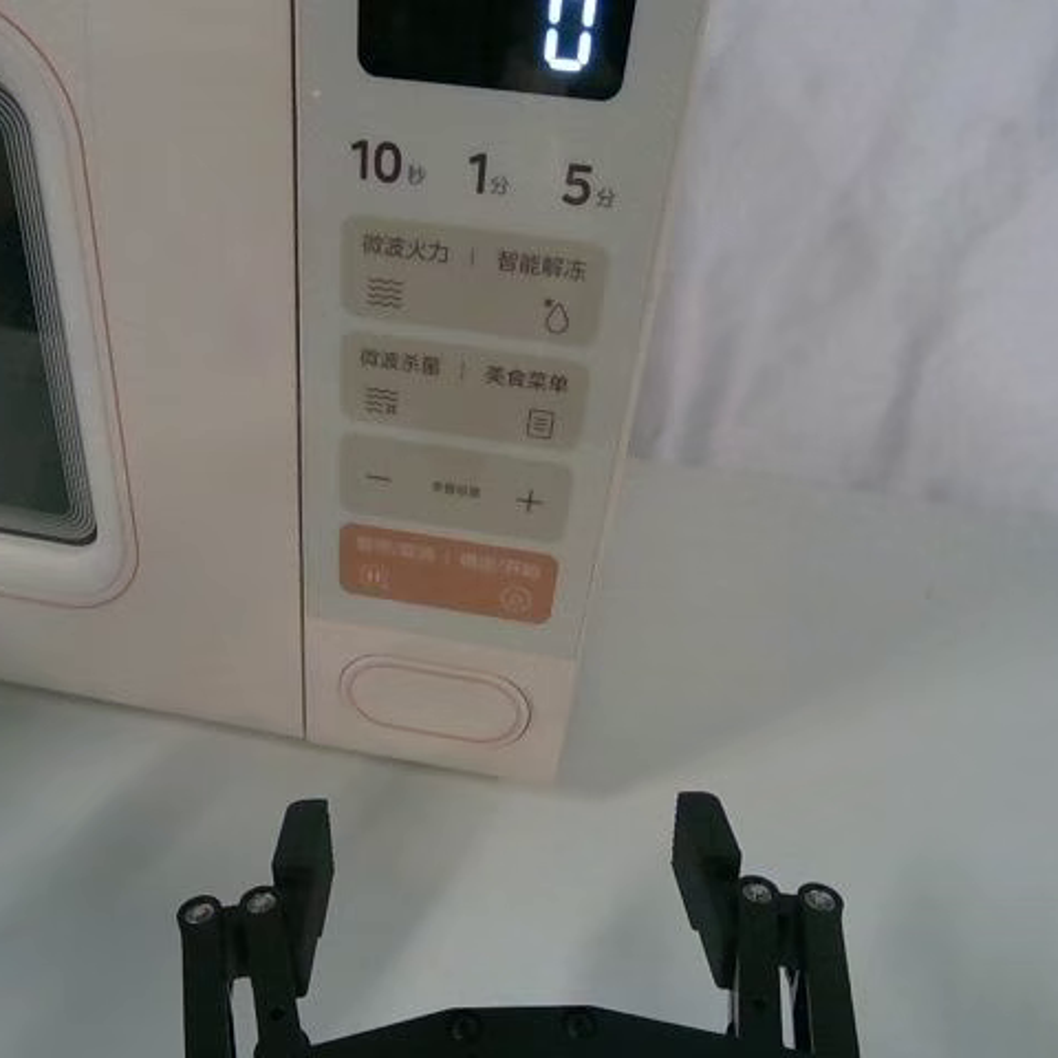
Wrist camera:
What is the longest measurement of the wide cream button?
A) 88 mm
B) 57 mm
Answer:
B)
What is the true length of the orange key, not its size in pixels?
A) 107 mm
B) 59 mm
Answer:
B)
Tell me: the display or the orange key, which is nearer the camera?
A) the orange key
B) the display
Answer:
B)
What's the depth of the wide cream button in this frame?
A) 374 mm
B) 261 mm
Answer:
B)
